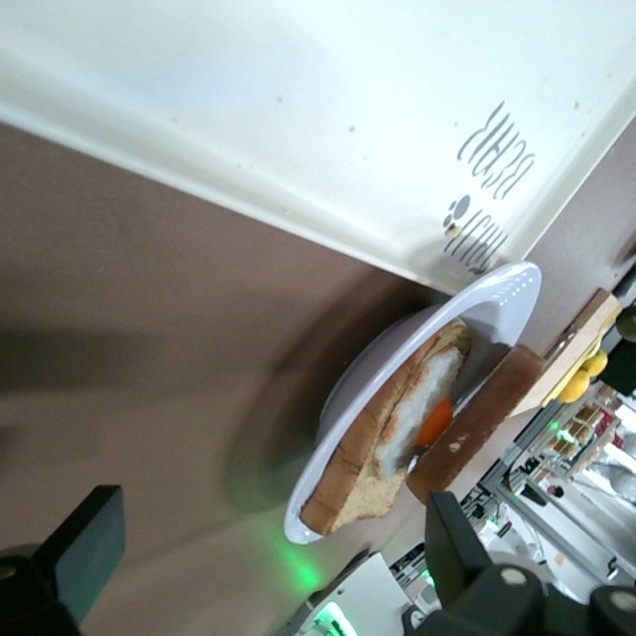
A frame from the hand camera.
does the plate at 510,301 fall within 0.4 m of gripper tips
yep
